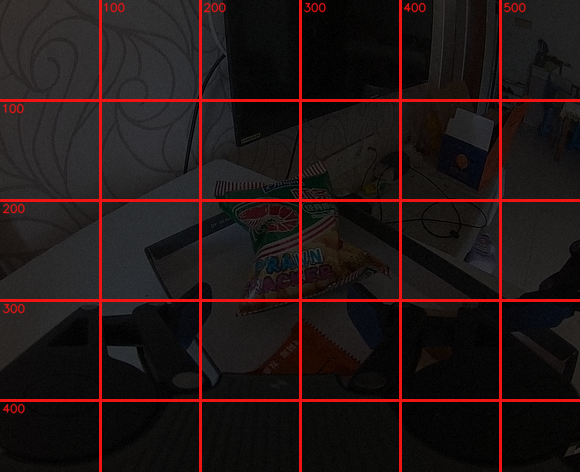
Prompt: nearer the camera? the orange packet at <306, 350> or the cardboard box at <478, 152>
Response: The orange packet

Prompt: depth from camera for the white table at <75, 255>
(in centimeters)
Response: About 28.2 cm

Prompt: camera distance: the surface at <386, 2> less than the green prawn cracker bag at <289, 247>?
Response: No

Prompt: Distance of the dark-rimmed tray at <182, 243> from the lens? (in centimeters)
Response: About 25.1 cm

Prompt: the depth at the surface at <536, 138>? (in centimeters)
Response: About 307.8 cm

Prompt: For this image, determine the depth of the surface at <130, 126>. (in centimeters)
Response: About 41.9 cm

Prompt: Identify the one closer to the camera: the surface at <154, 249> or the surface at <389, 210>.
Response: The surface at <154, 249>

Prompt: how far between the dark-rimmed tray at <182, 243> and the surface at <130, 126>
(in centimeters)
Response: About 29.2 cm

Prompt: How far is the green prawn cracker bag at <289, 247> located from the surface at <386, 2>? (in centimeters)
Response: About 78.7 cm

